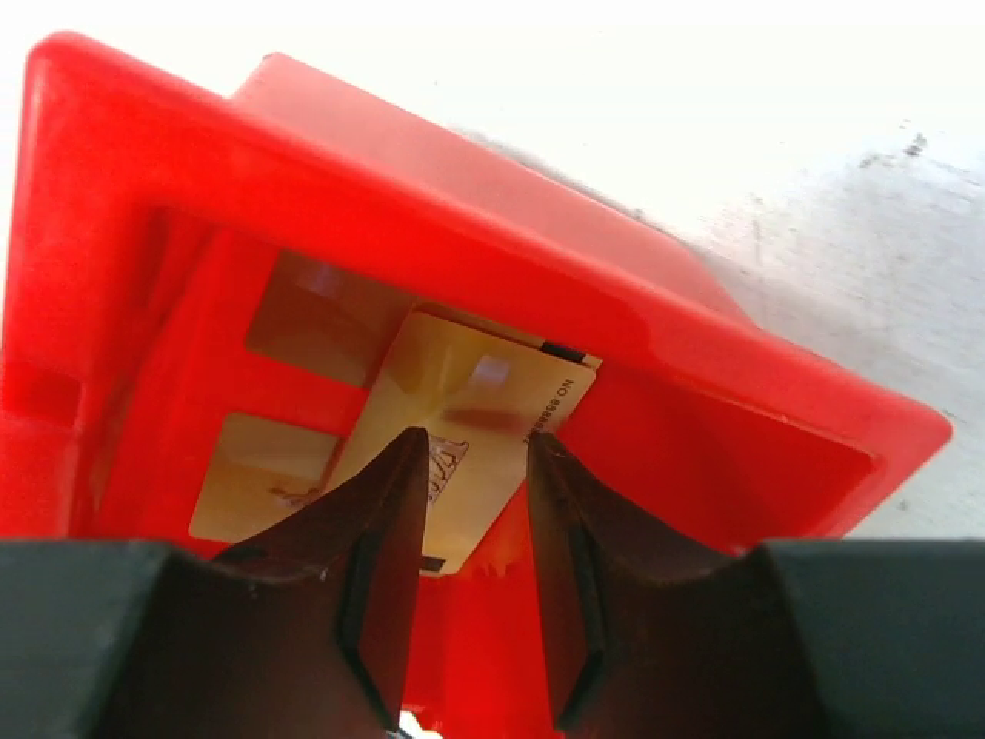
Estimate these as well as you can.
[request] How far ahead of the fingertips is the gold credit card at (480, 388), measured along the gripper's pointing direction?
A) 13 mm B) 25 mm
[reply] A
